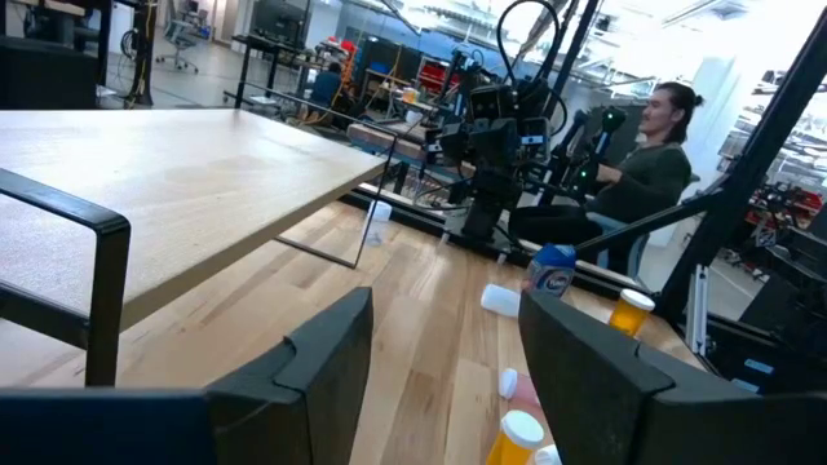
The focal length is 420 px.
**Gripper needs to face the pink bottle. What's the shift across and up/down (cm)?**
8.0 centimeters right / 20.3 centimeters down

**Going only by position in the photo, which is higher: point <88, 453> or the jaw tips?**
the jaw tips

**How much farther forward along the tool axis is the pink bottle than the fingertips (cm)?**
22.0 centimeters

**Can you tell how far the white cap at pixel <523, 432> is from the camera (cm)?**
26.6 centimeters

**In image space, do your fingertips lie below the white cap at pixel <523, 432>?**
no

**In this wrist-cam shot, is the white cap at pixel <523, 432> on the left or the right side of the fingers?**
right

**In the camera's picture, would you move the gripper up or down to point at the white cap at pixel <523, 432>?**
down

